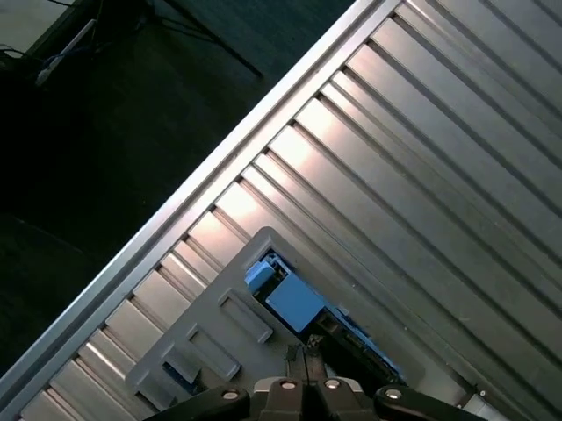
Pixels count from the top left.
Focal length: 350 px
(1) How far away from the viewer does the disk at (294,301) sit? [centimetres]
Solution: around 18.9 centimeters
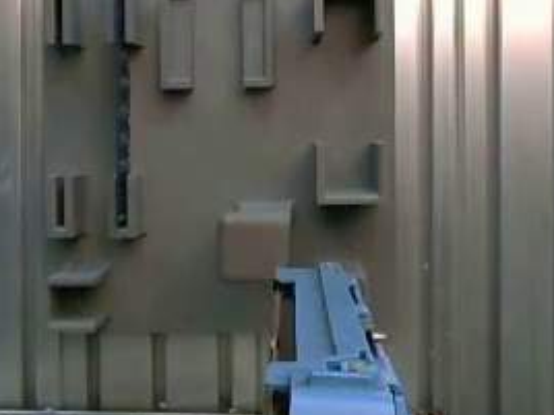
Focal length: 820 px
(2) How far away from the viewer does the disk at (342,411) sit? [centimetres]
Solution: around 13.7 centimeters
